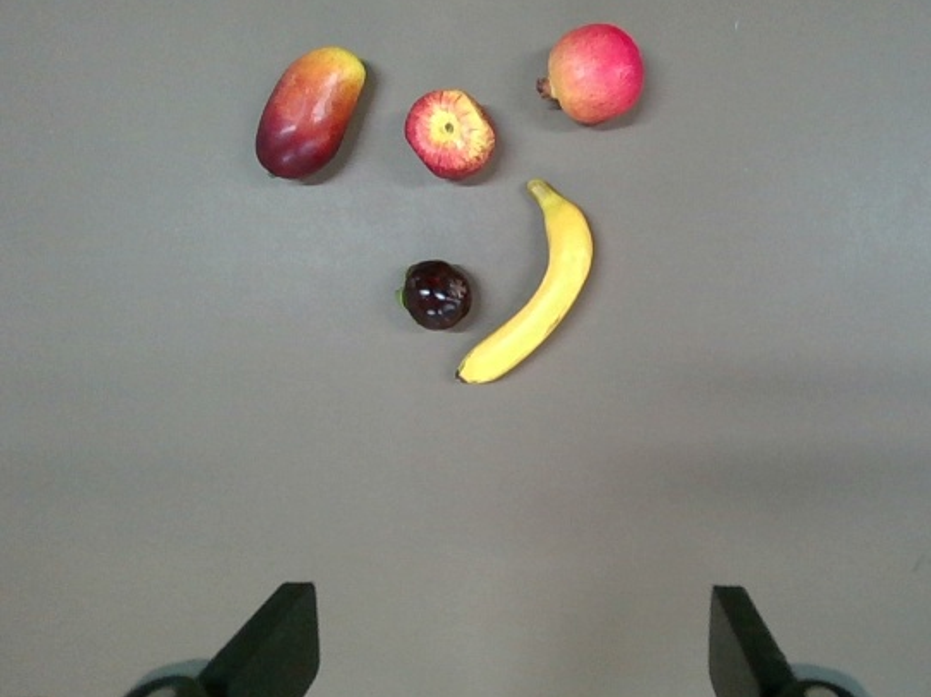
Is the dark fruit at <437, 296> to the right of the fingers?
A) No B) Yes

A

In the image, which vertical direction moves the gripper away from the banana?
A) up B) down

B

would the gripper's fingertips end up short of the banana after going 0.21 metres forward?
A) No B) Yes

B

